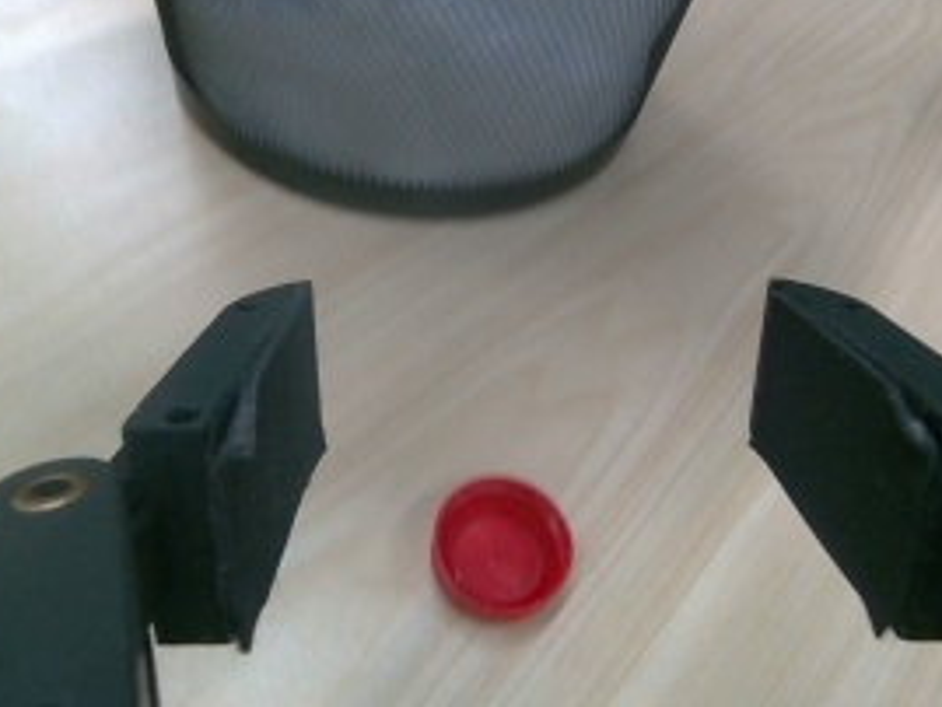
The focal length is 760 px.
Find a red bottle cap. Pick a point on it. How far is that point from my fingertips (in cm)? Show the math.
Where the fingertips would meet: pixel (535, 330), depth ≈ 11.2 cm
Red bottle cap: pixel (506, 540), depth ≈ 18.4 cm
Ahead = object depth - fingertip depth = 18.4 - 11.2 = 7.2 cm
Right of the fingertips ≈ 0.0 cm
Down from the fingertips ≈ 5.5 cm
Straight-line distance = √(ahead² + right² + down²) = √(7.2² + 0.0² + 5.5²) = 9.1 cm
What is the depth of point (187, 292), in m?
0.22
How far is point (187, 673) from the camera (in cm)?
15.6
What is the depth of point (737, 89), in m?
0.35
